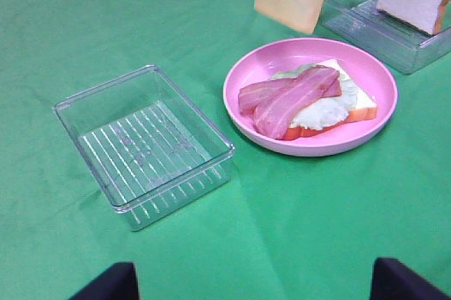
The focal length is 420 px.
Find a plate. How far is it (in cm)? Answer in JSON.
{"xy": [287, 54], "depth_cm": 58.4}
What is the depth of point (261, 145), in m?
0.483
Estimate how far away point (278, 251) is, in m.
0.406
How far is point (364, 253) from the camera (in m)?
0.402
